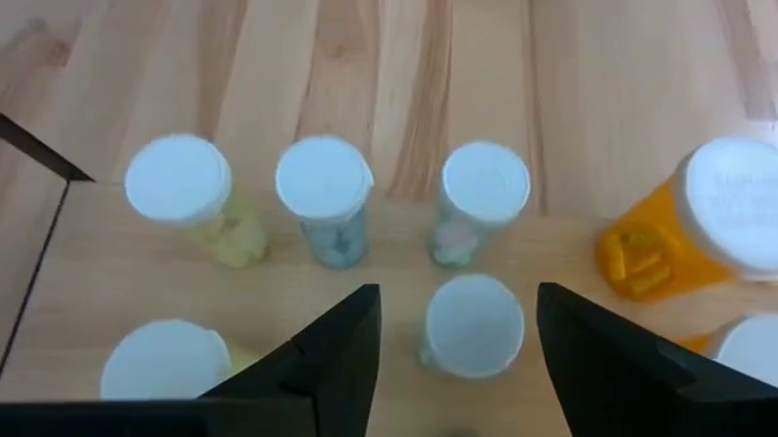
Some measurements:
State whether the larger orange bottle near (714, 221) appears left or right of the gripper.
right
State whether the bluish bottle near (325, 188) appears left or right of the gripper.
left
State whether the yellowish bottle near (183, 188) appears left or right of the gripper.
left
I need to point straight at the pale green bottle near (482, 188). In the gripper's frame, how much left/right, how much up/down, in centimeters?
0.5 to the right, 2.3 up
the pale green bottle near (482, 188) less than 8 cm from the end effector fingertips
yes
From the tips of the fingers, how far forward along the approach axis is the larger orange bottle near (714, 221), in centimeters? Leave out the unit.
2.4
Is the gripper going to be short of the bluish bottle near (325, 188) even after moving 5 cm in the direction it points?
no
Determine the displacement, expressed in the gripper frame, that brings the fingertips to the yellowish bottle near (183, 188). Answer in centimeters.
7.6 to the left, 2.5 up, 1.9 forward
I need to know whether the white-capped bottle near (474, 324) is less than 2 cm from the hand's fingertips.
yes
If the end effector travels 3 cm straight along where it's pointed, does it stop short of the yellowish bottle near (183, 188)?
no
